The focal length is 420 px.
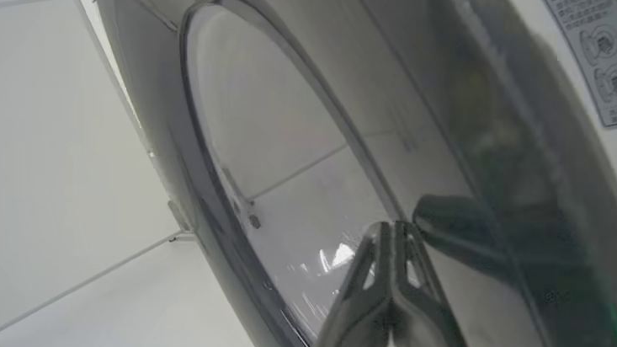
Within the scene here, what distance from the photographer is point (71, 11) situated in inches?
77.77

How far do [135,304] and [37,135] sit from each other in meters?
0.823

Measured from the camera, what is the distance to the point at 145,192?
2.179m

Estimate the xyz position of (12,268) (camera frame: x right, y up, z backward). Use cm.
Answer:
(-119.5, -38.8, -192.4)

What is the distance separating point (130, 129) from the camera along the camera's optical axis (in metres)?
2.103

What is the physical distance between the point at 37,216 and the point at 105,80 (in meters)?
0.646

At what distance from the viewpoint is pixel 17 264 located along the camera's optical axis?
6.349 feet

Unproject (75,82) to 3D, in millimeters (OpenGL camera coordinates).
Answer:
(-991, 395, -1998)

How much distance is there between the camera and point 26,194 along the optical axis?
1.933 metres

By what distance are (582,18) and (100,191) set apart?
218.4cm

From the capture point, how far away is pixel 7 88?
6.155ft

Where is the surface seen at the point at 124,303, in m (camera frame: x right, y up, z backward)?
(-0.723, -0.520, -1.818)

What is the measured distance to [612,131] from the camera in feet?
0.562

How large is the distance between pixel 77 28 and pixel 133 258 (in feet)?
3.524

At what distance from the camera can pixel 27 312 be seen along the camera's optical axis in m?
1.959

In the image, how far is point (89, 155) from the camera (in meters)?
2.046
